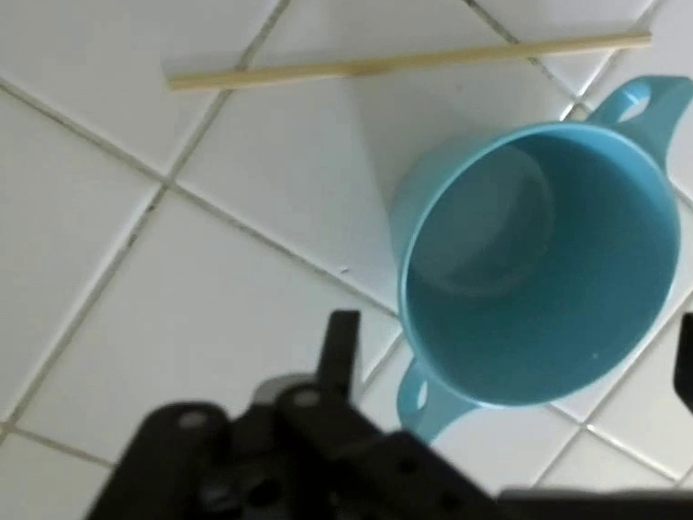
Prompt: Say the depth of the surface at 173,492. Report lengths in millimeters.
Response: It's about 95 millimeters away.

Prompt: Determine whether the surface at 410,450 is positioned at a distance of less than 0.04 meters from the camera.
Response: no

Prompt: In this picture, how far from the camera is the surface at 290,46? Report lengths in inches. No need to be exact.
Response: 9 inches, roughly.

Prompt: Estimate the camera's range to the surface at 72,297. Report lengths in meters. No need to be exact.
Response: 0.25 meters or so.

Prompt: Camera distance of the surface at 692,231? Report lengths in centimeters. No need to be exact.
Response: Close to 29 centimeters.

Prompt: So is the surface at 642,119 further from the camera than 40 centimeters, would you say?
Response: no

